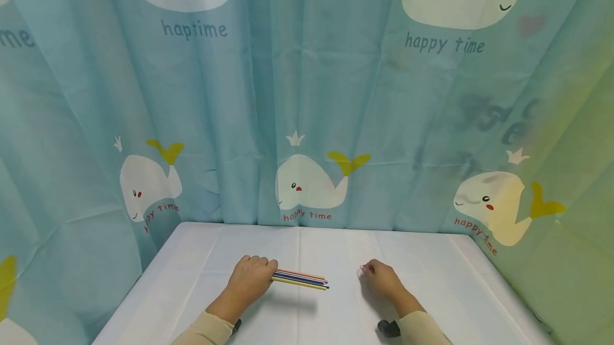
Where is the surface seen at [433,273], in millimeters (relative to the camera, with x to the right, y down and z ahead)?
(349, 310, 677)

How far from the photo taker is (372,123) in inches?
24.08

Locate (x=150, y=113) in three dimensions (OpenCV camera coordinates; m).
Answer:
(-0.405, -0.169, 0.637)

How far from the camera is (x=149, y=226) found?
755mm

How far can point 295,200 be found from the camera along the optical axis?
792mm

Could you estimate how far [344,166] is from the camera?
685 mm

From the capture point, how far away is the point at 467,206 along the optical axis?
0.775 metres

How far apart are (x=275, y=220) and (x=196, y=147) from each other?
1.137ft

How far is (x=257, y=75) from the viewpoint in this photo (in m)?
0.573

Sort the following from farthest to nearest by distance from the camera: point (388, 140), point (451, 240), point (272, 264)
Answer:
1. point (451, 240)
2. point (388, 140)
3. point (272, 264)

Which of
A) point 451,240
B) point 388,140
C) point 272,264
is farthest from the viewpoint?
point 451,240

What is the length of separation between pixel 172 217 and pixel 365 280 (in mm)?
648

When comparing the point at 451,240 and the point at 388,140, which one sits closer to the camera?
the point at 388,140

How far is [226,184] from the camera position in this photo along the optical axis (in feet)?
2.380

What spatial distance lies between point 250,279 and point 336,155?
1.292ft

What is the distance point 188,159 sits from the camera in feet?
2.284

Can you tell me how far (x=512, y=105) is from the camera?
59.1cm

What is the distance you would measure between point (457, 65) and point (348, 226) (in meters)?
0.577

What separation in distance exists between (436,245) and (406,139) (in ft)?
1.325

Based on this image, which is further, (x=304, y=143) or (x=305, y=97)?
(x=304, y=143)

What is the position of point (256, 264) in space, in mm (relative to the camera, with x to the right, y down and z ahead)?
(-107, 217, 518)

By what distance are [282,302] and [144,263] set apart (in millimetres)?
397
